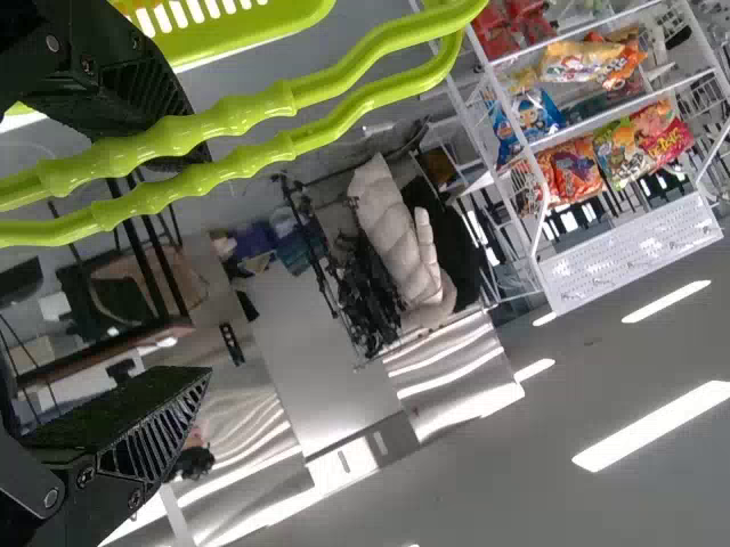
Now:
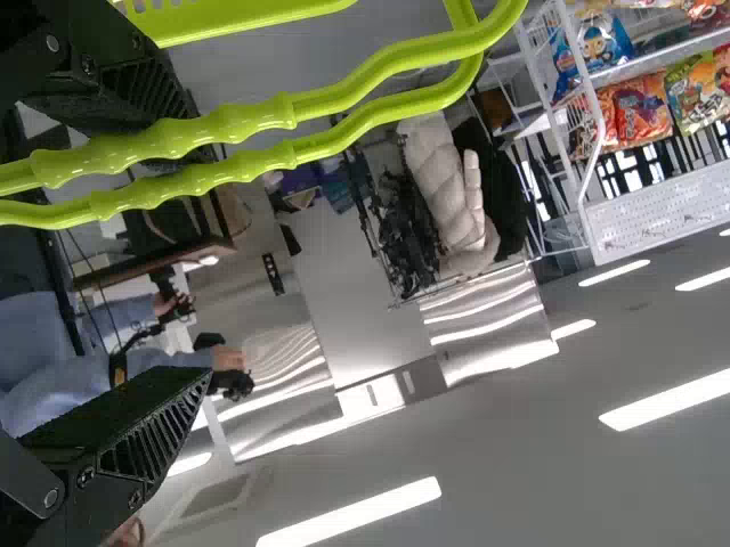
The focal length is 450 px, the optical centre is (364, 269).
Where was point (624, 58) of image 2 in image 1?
[555, 125]
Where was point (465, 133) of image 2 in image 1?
[414, 192]
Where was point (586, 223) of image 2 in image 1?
[540, 274]
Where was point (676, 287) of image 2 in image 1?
[623, 319]
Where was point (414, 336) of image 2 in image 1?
[381, 395]
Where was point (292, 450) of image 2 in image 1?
[265, 531]
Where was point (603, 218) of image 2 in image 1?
[557, 270]
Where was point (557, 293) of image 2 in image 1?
[513, 334]
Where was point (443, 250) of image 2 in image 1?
[402, 305]
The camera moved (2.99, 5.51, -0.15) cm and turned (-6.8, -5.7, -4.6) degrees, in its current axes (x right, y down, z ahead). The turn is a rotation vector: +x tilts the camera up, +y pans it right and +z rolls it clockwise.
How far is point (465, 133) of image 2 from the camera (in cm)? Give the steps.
Same point in image 1: (414, 192)
Lens distortion: small
Corrected for the turn = (414, 192) rotated by (6.8, 5.7, 4.6) degrees = (471, 140)
Parallax in y = 140 - 133 = 7 px, too small to triangulate
Estimated depth ≈ 339.9 cm
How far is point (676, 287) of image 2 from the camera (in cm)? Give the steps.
Same point in image 1: (623, 319)
Lens distortion: small
Corrected for the turn = (623, 319) rotated by (6.8, 5.7, 4.6) degrees = (681, 290)
Parallax in x = 681 - 676 = 5 px, too small to triangulate
Estimated depth ≈ 534.1 cm
